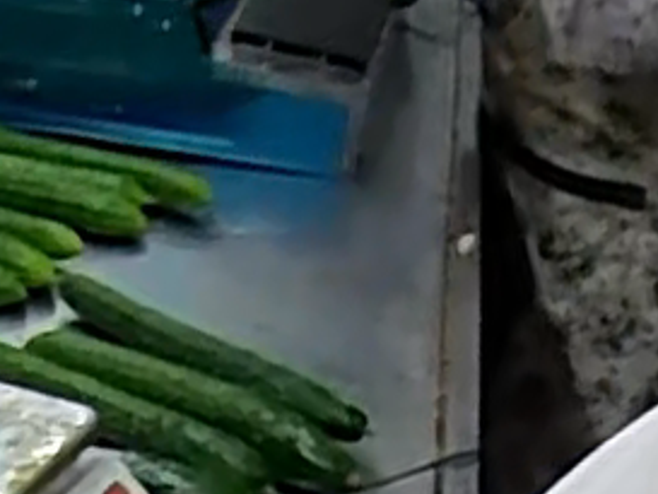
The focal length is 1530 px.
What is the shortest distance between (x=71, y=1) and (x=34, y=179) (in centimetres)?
18.1

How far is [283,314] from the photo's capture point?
3.635ft

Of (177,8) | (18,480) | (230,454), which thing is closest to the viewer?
(18,480)

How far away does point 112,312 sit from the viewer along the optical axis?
3.471 feet

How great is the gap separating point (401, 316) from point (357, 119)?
260mm

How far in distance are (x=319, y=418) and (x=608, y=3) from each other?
396 mm

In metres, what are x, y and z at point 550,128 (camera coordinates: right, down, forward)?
(0.183, -0.099, 1.311)

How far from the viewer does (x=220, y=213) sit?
1.24 meters

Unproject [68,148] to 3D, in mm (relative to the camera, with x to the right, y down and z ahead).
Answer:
(-218, -83, 1268)

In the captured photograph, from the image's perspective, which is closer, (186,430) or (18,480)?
(18,480)

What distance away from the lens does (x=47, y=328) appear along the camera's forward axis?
1.06 meters

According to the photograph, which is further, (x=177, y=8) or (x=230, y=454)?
(x=177, y=8)

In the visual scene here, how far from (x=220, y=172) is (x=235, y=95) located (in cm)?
7.6

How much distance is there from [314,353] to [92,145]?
33.3 cm

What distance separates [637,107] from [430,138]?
254 mm

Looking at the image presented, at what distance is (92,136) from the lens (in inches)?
52.29

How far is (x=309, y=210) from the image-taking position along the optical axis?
1.29 m

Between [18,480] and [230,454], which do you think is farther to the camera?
[230,454]

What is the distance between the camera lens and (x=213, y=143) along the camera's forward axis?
133.4cm

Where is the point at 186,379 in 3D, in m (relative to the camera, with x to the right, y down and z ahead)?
(-0.091, 0.085, 0.981)

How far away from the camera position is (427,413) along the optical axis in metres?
1.02

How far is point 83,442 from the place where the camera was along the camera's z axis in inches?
30.91

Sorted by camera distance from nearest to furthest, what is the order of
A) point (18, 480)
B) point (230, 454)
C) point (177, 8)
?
1. point (18, 480)
2. point (230, 454)
3. point (177, 8)
